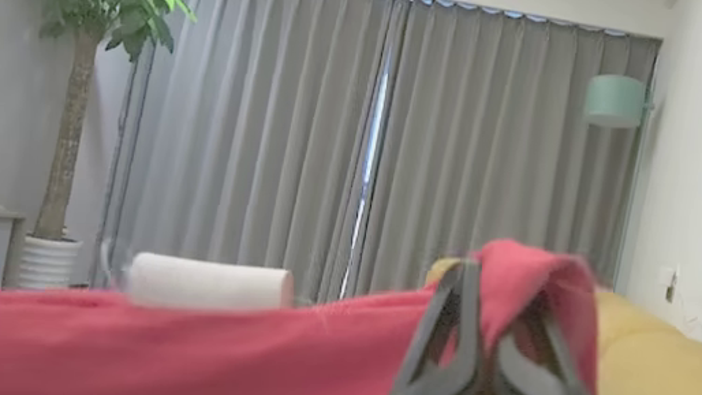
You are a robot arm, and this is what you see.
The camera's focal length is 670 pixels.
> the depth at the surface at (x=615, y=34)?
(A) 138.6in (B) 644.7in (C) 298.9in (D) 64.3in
A
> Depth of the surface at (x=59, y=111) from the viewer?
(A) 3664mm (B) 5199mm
A
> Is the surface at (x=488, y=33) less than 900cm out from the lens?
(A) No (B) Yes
B
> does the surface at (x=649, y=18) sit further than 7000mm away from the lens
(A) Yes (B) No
B
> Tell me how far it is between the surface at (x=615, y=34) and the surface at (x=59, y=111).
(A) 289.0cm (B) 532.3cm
A
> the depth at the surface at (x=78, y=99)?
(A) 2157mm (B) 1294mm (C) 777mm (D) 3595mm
D
